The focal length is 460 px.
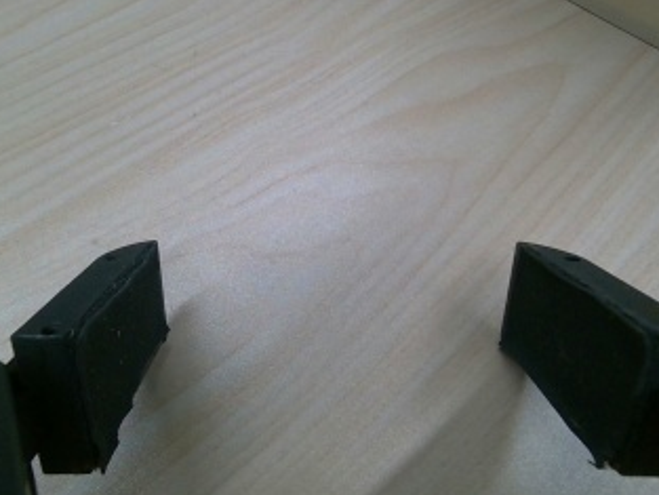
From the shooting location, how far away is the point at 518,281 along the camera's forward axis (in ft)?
0.34

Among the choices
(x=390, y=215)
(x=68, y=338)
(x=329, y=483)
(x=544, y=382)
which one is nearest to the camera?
(x=68, y=338)

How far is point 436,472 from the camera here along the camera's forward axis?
0.12m

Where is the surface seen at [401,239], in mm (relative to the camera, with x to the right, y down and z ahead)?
(22, -3, 148)

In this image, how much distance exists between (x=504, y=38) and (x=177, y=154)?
139 mm

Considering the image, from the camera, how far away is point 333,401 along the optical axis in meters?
0.12

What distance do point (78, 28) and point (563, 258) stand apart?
19.0cm

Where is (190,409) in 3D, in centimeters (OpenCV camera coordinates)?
(-3.8, 4.4, 12.0)

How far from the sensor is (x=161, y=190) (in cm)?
14.7

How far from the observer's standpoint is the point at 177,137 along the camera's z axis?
0.16 m

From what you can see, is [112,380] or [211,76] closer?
[112,380]

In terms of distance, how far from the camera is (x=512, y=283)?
10.7cm

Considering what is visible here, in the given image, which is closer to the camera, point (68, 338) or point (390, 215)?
point (68, 338)

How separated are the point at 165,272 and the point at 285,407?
0.177 ft

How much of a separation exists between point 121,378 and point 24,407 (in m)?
0.01

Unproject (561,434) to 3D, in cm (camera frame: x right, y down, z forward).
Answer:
(6.3, 5.1, 12.8)

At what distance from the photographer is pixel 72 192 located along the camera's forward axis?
0.471 ft

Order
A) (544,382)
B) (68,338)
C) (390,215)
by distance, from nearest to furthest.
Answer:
(68,338) < (544,382) < (390,215)

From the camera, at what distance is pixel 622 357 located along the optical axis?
7.6cm

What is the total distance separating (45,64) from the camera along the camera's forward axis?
0.17 metres

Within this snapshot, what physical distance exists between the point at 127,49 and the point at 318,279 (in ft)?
0.39

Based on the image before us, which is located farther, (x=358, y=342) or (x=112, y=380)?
(x=358, y=342)

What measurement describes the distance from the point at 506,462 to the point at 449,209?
0.08 meters
